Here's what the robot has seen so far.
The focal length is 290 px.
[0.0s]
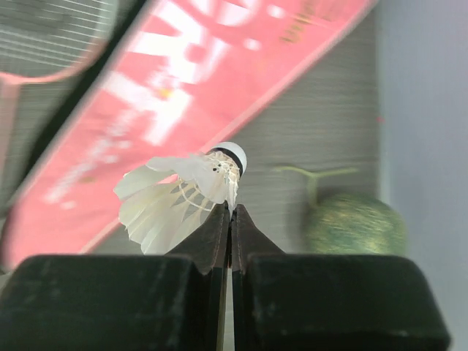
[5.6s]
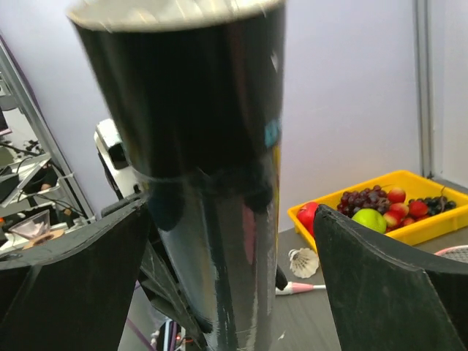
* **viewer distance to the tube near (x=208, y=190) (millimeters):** 104
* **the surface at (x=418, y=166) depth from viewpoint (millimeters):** 915
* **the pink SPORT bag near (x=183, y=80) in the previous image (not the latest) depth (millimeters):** 381
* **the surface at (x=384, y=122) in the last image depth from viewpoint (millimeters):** 849
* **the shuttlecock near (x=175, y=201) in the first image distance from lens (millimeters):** 164
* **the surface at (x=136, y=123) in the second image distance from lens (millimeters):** 90
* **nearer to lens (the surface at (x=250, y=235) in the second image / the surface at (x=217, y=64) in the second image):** surface at (x=217, y=64) in the second image
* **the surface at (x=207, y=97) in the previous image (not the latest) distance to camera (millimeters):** 388
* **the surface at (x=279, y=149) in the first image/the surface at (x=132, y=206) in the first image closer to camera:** surface at (x=132, y=206) in the first image
